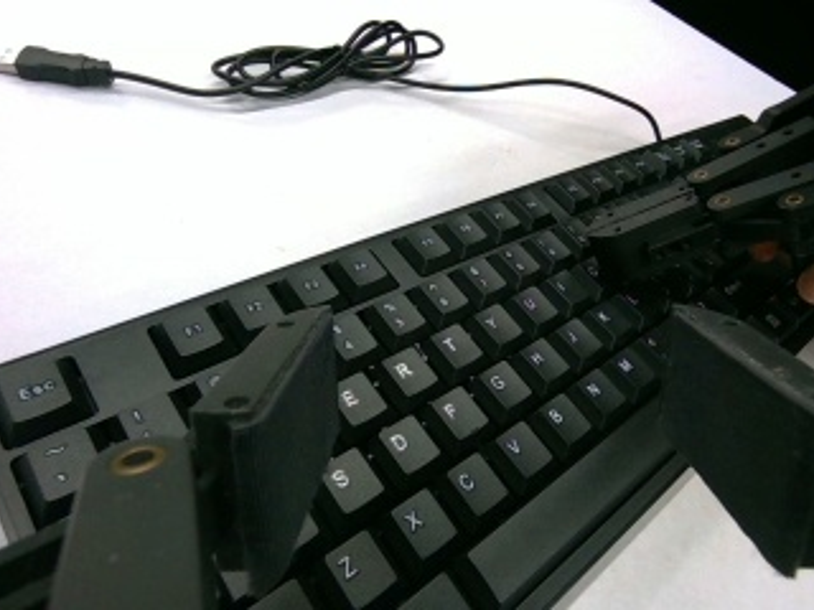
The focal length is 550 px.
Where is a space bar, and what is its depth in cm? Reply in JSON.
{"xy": [522, 550], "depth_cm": 14.4}
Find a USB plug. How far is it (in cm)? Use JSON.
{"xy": [36, 64], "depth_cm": 23.2}
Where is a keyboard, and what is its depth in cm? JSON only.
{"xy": [504, 461], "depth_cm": 15.9}
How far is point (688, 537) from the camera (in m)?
0.180
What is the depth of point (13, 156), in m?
0.206
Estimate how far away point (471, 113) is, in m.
0.318
